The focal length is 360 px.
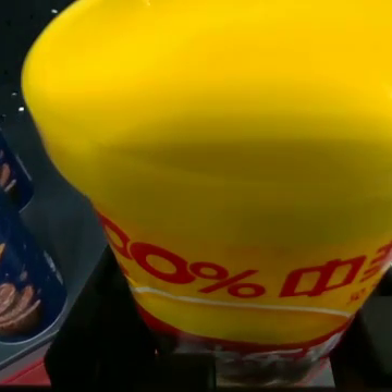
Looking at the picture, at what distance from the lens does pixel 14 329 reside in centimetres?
23.0

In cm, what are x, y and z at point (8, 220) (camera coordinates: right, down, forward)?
(-10.1, 1.3, 19.2)

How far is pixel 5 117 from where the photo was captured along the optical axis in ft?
1.42

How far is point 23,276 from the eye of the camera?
211 millimetres

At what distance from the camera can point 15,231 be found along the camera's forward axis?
19.9 cm

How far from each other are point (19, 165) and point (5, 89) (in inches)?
5.62

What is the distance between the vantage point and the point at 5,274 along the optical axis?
198 millimetres

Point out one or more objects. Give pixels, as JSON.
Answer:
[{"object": "yellow lid", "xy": [271, 162]}]

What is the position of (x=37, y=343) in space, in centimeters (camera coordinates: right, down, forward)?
(-11.2, 10.4, 25.0)

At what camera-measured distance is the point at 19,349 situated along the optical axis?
25.0cm

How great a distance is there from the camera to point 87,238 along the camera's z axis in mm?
314

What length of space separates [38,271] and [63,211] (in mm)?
121

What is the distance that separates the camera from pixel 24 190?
13.27 inches
